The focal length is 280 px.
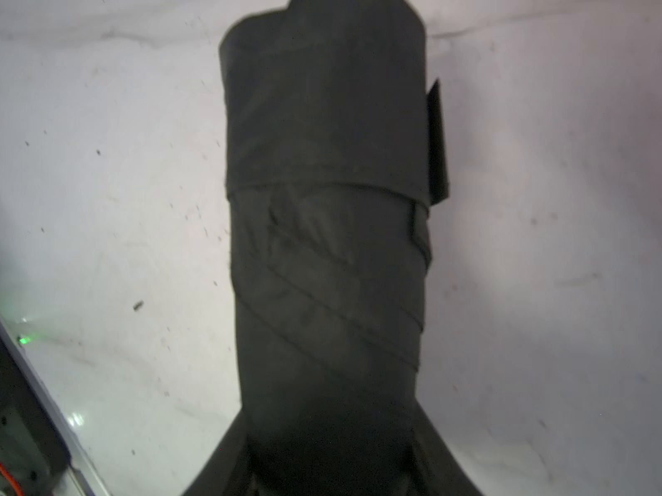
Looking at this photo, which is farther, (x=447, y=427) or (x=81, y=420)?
(x=81, y=420)

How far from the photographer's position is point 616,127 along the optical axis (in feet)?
0.307

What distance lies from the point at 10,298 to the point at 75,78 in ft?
0.462

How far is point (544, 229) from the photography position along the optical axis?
99 mm

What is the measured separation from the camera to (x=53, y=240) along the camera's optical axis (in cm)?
17.2

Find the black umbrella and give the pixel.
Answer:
[327, 257]

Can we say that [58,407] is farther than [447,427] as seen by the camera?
Yes

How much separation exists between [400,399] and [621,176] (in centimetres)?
10.0

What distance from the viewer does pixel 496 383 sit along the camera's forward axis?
0.102 m

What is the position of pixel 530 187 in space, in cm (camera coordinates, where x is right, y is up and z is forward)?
(7.1, 2.0, 10.0)

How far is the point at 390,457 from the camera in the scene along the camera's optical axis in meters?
0.071

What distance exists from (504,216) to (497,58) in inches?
2.17

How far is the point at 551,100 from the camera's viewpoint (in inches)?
3.89

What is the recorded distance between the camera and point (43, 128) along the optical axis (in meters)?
0.177

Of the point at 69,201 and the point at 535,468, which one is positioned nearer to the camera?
the point at 535,468

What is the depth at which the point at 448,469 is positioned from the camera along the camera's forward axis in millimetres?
62

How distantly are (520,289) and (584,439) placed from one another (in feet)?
0.163

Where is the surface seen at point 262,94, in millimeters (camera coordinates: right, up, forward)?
(-18, 37, 71)
